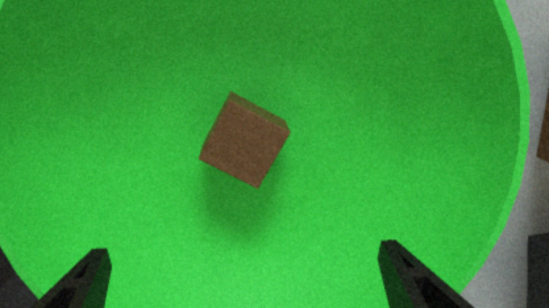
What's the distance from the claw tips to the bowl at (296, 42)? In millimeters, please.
89 mm.

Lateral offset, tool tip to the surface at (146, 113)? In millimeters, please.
36 mm to the left.

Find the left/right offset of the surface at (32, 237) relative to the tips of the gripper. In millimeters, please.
73 mm to the left.

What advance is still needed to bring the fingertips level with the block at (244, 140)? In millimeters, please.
53 mm.

